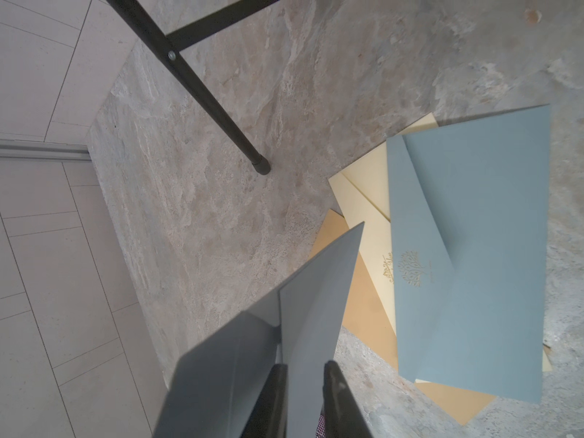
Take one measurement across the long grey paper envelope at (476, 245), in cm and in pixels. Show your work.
Real span: about 22.8 cm
Opposite edges: (476, 119), (476, 391)
Span in pixels = 391 - 119 = 272 px
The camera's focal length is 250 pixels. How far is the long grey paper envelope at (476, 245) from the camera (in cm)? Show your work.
Depth = focal length * real span / span in pixels = 250 * 22.8 / 272 = 21.0 cm
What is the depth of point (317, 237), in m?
0.300
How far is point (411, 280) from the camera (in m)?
0.247
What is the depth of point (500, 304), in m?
0.210
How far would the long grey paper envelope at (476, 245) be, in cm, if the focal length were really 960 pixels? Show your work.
Depth = focal length * real span / span in pixels = 960 * 22.8 / 272 = 80.5 cm
